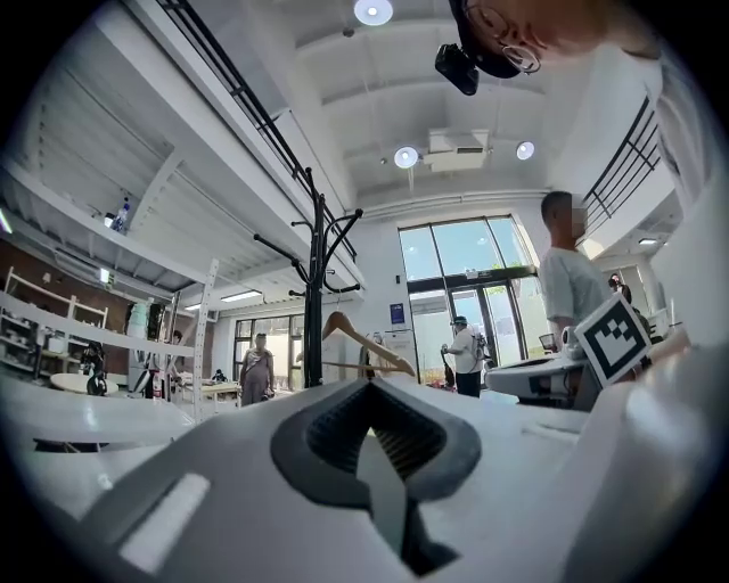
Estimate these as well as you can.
Taking depth into account, the rack at <313, 286> and point <248, 165> are 5 feet apart.
From the viewpoint of this photo, point <248, 165> is 3 feet away.
Out of the rack at <313, 286> and point <406, 149>, closest to the camera is the rack at <313, 286>.
Given point <275, 337> and point <401, 349>, the farther one from the lens is point <275, 337>.
Taking depth into account, point <406, 149> and point <275, 337> are 18 feet apart.
Taking depth into account, point <505, 355> and point <369, 286> are 12 feet apart.
In camera coordinates, point <259, 261> has a depth of 8 feet.
The photo places point <505, 355> at a depth of 10 feet.
